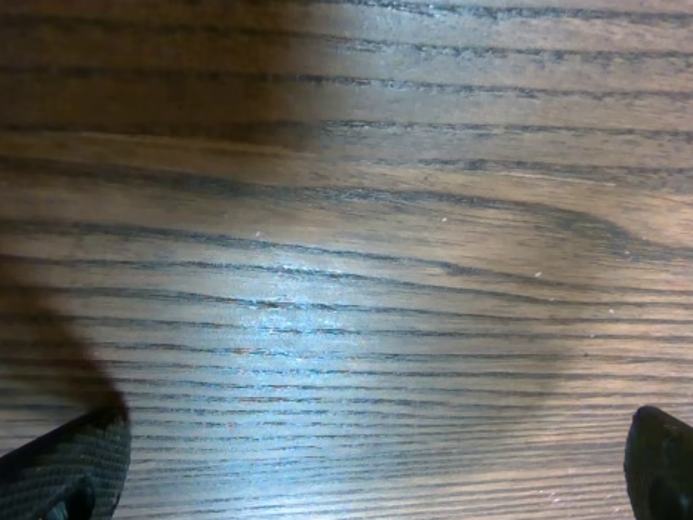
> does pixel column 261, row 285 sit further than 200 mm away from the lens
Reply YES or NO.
NO
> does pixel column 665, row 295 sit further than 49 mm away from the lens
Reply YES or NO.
YES
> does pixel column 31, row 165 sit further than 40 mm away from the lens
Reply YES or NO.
YES
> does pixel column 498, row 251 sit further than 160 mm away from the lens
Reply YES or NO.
NO
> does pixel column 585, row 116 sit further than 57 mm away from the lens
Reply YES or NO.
YES
